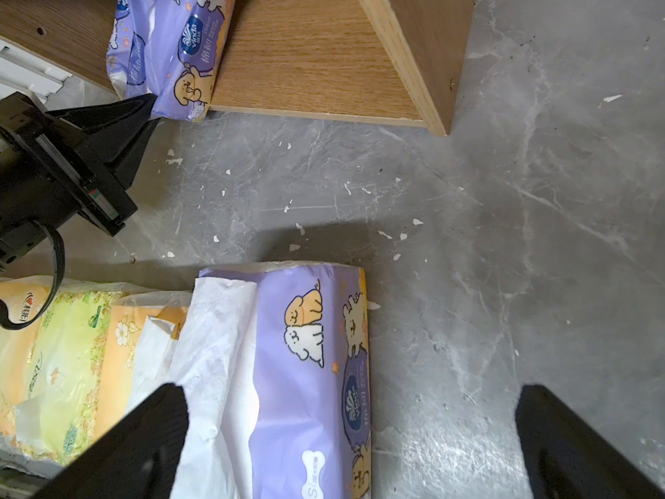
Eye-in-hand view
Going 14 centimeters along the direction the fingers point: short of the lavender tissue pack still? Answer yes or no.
yes
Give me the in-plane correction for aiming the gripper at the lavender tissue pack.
Needs 13.8 centimeters left and 8.1 centimeters up to point at the lavender tissue pack.
